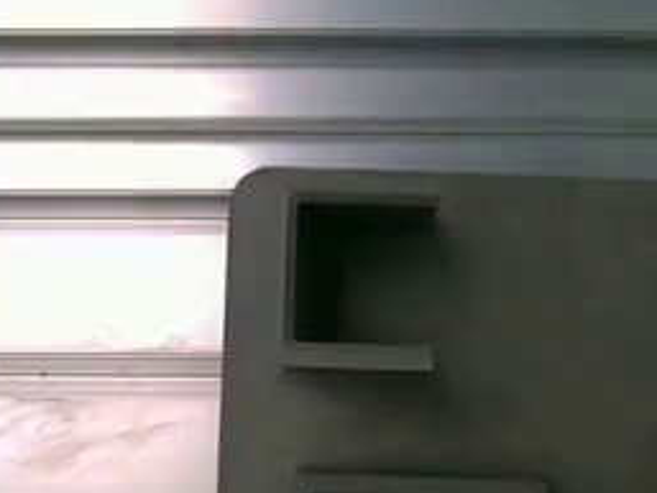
Q1. Give the depth of pixel (x=152, y=364) relative to the camera. Use mm.
A1. 246 mm.

Q2. How far does pixel (x=75, y=274) lie from the point of view of this shot? Use mm.
A2. 250 mm.

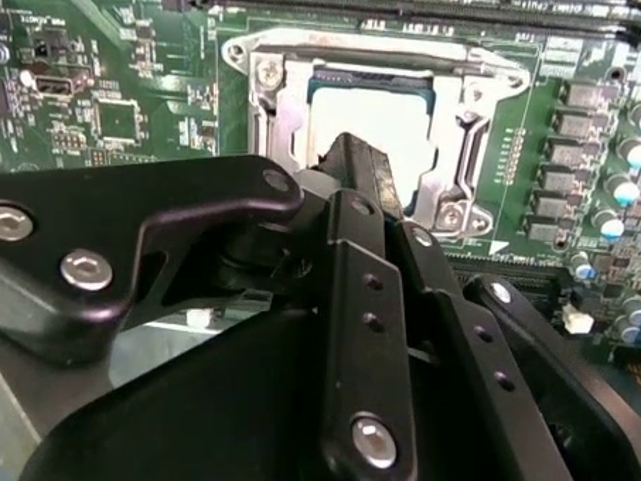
Q3. Give the depth of pixel (x=150, y=239) relative to the camera. Use mm.
A3. 87 mm.

Q4. How far does pixel (x=569, y=167) lie from the point of view of this shot? Use mm.
A4. 197 mm.

